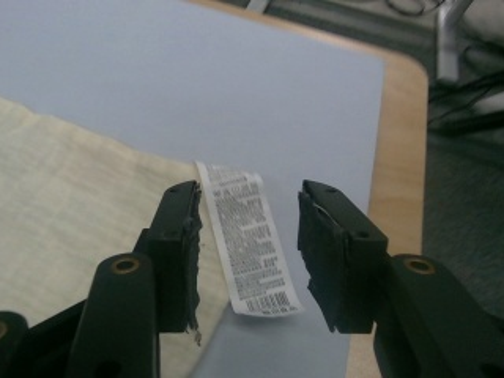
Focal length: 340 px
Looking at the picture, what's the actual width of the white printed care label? around 1.2 inches
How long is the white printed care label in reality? around 3.2 inches
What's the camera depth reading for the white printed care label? around 6.6 inches
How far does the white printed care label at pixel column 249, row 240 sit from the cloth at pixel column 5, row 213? around 4.9 inches
